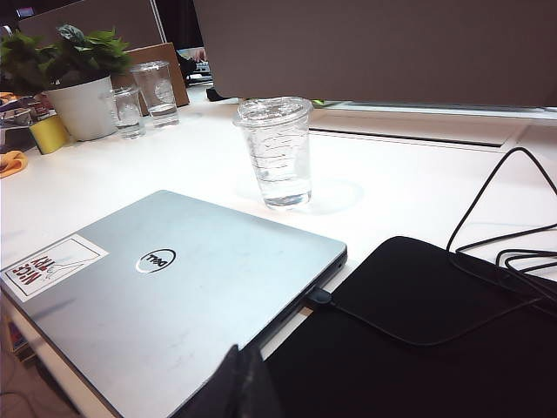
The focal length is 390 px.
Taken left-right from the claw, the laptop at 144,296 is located 120mm to the left.
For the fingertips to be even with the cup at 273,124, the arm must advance 355mm.
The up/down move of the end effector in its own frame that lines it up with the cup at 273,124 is 67mm down.
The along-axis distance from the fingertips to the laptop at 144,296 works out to 196mm.
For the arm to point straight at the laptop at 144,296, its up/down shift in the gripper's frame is 171mm down.
